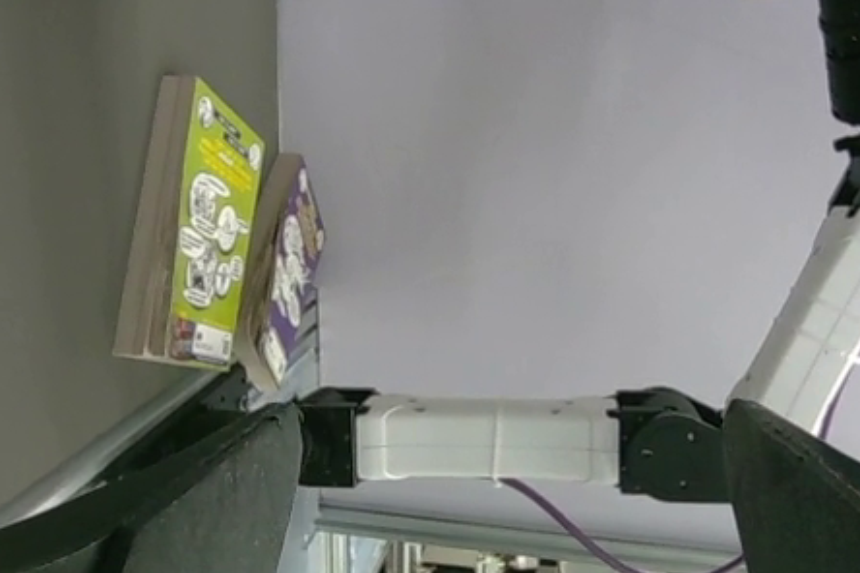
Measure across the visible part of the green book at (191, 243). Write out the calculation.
Actual size ≈ 20.0 cm
Opposite edges: (172, 362), (216, 93)
Size in pixels = √((216 - 172)² + (362 - 93)²) = 273 px
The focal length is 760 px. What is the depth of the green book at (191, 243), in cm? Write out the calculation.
Distance = focal length · actual size / size in pixels = 760 · 20.0 / 273 = 55.7 cm
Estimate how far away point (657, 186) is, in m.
0.803
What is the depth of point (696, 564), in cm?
91.7
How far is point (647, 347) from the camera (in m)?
0.856
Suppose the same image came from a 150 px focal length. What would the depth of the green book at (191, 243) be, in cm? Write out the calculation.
Distance = focal length · actual size / size in pixels = 150 · 20.0 / 273 = 11.0 cm
